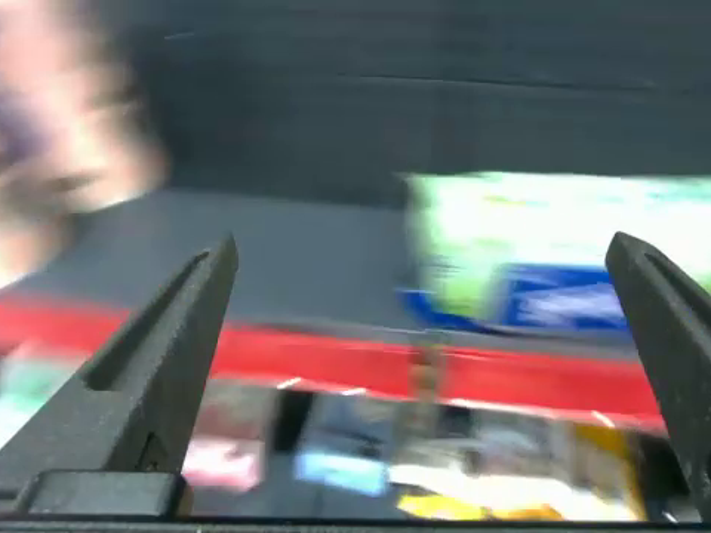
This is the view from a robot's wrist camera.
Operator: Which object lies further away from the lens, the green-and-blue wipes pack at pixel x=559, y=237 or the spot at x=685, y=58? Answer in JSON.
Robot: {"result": "spot at x=685, y=58"}
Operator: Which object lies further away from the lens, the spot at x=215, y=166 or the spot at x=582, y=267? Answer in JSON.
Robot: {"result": "spot at x=215, y=166"}
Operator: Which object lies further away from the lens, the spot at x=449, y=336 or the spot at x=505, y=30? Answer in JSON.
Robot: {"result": "spot at x=505, y=30"}
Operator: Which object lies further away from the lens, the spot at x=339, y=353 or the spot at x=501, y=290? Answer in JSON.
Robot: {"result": "spot at x=339, y=353"}
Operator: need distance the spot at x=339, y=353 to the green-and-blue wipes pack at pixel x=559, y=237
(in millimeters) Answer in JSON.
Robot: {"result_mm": 159}
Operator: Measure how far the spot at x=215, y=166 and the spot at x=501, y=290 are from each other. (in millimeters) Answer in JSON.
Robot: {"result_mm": 317}
